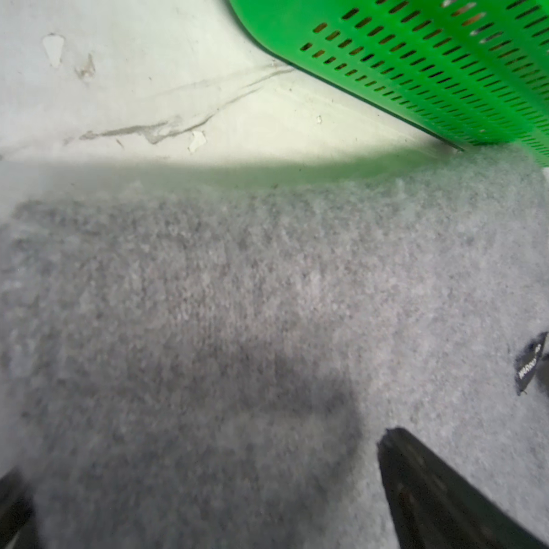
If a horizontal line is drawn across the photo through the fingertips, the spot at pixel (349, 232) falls above it.
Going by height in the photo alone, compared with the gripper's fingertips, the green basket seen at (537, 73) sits higher.
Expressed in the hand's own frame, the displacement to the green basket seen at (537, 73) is 5.0in right, 3.9in up and 3.5in forward.
